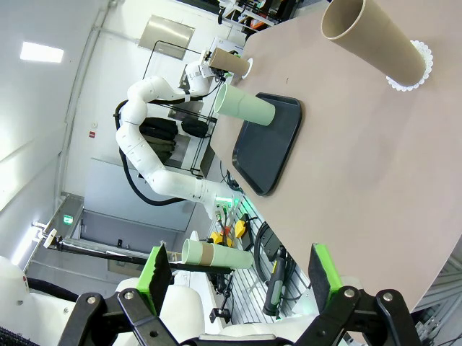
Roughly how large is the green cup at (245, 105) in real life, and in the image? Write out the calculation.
Physical size: about 17.5 cm
Endpoints: (216, 96), (274, 115)
Size in pixels = sqrt((274 - 216)^2 + (115 - 96)^2) = 61 px
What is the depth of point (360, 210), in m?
0.378
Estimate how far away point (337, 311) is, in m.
0.085
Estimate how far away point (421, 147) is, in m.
0.291
